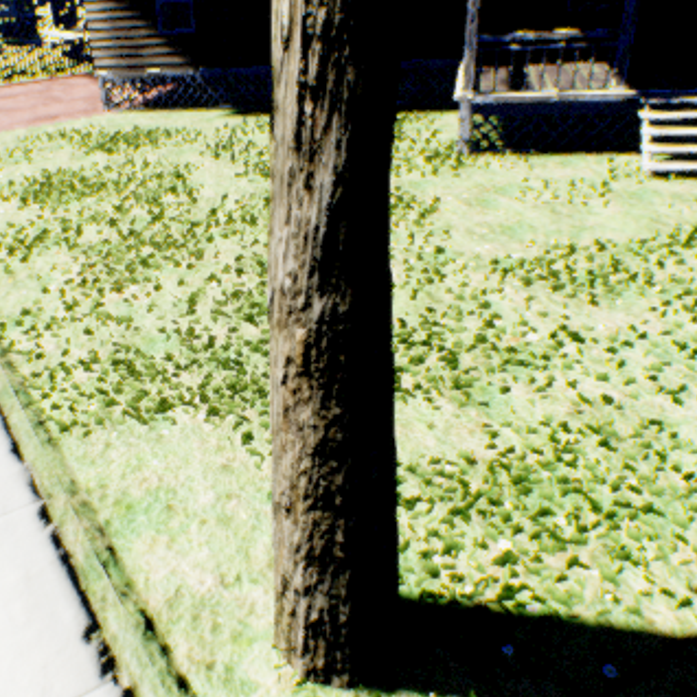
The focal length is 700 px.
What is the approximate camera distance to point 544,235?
1015cm

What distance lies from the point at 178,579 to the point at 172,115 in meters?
16.9

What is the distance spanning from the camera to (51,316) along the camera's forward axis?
7.95 m

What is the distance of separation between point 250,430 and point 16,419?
2151mm

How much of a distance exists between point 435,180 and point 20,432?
29.1ft

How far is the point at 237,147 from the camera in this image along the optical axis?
50.2ft

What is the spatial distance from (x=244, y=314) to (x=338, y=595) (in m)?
4.71

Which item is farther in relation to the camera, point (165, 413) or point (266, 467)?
point (165, 413)

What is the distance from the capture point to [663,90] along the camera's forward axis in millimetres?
13091

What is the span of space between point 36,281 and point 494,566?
706 cm

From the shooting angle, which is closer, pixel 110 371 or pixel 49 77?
pixel 110 371

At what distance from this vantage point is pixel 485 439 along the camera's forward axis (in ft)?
19.8

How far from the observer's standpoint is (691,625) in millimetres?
4449

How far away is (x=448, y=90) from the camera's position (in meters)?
20.2

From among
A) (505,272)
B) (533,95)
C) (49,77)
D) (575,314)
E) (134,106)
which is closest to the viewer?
(575,314)

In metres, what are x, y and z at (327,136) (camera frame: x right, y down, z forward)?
(-0.09, -0.76, 2.56)

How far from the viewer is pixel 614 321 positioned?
790 centimetres

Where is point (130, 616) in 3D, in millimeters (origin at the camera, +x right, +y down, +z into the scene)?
(-1360, 1670, 4163)

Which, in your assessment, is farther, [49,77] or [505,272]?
[49,77]

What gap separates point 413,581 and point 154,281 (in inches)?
226

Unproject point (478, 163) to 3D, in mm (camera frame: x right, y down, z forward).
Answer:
(2296, -3401, 13542)

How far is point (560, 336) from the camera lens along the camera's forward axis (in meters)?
7.60

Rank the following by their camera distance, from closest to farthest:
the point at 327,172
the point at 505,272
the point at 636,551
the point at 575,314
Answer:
the point at 327,172 → the point at 636,551 → the point at 575,314 → the point at 505,272
